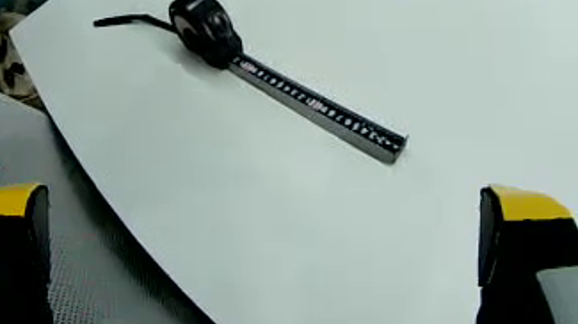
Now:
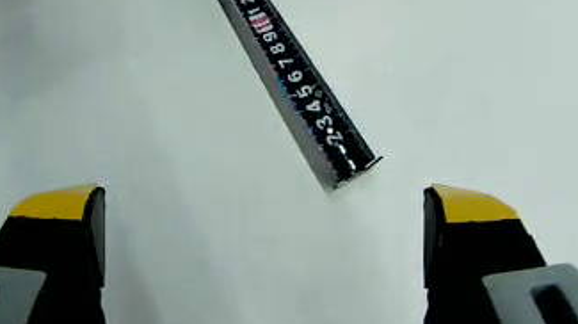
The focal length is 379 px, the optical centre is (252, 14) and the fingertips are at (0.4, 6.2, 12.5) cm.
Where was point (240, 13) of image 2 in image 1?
[303, 104]
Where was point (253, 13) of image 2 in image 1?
[309, 101]
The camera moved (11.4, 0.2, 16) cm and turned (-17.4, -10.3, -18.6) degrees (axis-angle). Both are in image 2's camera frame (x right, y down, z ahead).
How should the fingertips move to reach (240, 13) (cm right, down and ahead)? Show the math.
Match in image 1: (303, 104)
Lens distortion: small
Corrected for the turn = (303, 104) rotated by (17.4, 10.3, 18.6) degrees = (358, 13)
Parallax in x = 358 - 240 = 118 px
Pixels from centre = 358 - 252 = 106 px
Depth = (focal length · move right - pixels from centre · move ahead) / parallax = (379 · 11.4 - 106 · 16) / 118 = (4320.6 - 1696) / 118 = 2624.6 / 118 = 22.2 cm
Right of the camera = (x - centre x) · depth / focal length = (240 - 252) · 22.2 / 379 = -0.7 cm
Down from the camera = (y - centre y) · depth / focal length = (13 - 14) · 22.2 / 379 = -0.1 cm
From the fingertips = (right, down, depth) - fingertips = (-0.7, -0.1, 22.2) - (0.4, 6.2, 12.5) = (-1.1, -6.3, 9.7) cm
Would the fingertips close on that exact spot? no
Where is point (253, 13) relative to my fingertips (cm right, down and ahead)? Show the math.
Match in image 1: (309, 101)
Lens distortion: small
Corrected for the turn = (309, 101) rotated by (17.4, 10.3, 18.6) degrees = (365, 12)
Parallax in x = 365 - 253 = 112 px
Pixels from centre = 365 - 252 = 113 px
Depth = (focal length · move right - pixels from centre · move ahead) / parallax = (379 · 11.4 - 113 · 16) / 112 = (4320.6 - 1808) / 112 = 2512.6 / 112 = 22.4 cm
Right of the camera = (x - centre x) · depth / focal length = (253 - 252) · 22.4 / 379 = 0.1 cm
Down from the camera = (y - centre y) · depth / focal length = (13 - 14) · 22.4 / 379 = -0.1 cm
From the fingertips = (right, down, depth) - fingertips = (0.1, -0.1, 22.4) - (0.4, 6.2, 12.5) = (-0.3, -6.3, 9.9) cm
Would the fingertips close on that exact spot? no
